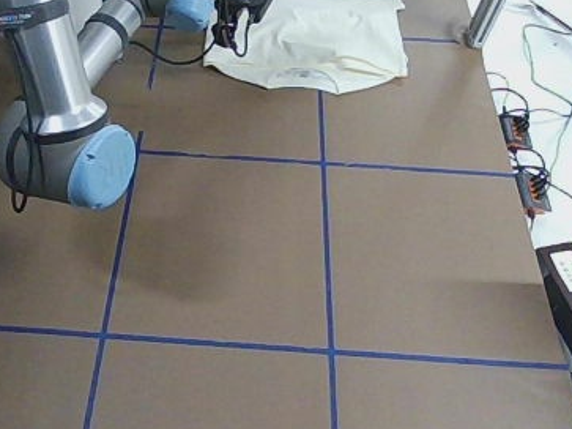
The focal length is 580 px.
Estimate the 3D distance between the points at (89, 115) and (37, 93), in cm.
7.0
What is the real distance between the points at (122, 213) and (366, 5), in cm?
85.1
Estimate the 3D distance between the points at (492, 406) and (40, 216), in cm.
87.9
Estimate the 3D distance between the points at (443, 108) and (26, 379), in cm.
103.3
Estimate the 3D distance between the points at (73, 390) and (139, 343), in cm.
13.1
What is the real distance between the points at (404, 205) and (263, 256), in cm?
31.1
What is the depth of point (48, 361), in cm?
99.6
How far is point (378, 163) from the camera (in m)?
1.237
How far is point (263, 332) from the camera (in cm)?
102.5
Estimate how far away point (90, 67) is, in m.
0.965
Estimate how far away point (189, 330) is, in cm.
102.6
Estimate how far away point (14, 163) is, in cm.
80.3
